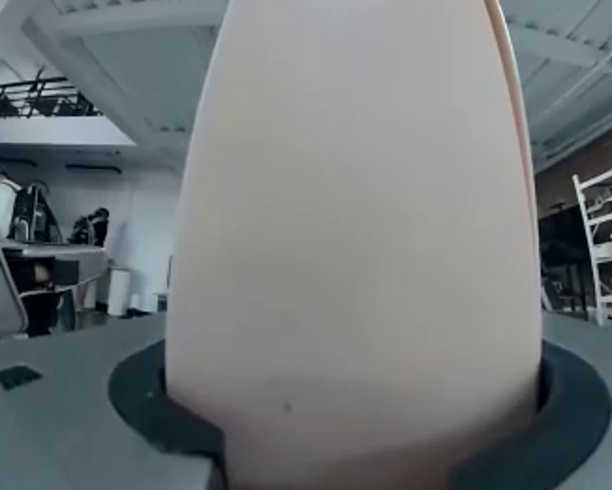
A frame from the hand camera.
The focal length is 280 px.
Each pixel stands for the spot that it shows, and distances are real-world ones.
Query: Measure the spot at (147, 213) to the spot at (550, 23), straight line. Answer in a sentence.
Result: The estimated distance from the spot at (550, 23) to the spot at (147, 213) is 6082 mm.
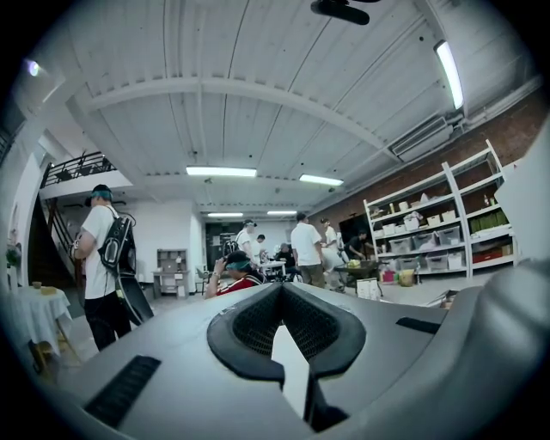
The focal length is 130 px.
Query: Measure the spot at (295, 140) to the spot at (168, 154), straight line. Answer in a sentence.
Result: The estimated distance from the spot at (168, 154) to the spot at (295, 140) is 2337 mm.
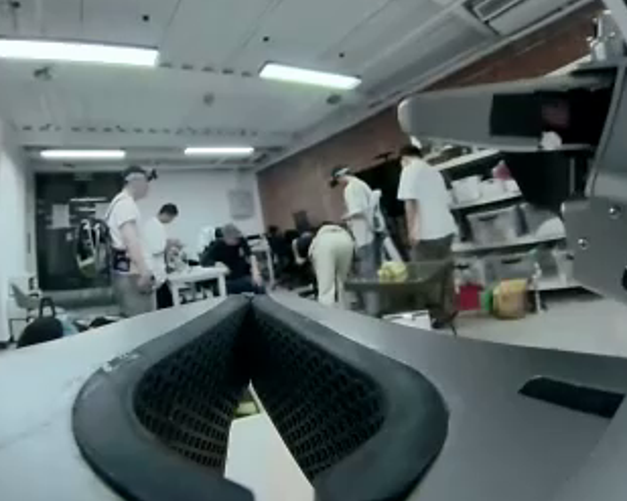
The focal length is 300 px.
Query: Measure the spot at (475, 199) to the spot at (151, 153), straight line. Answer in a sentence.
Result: The estimated distance from the spot at (151, 153) to the spot at (475, 199) is 4562 mm.
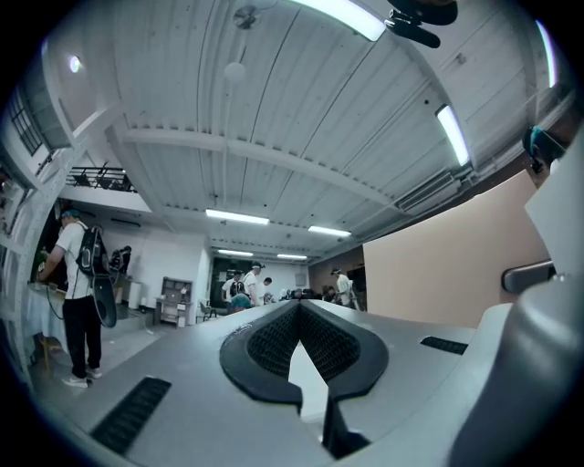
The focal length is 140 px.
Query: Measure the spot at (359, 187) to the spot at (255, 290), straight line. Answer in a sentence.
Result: The estimated distance from the spot at (255, 290) to the spot at (359, 187) is 2647 mm.
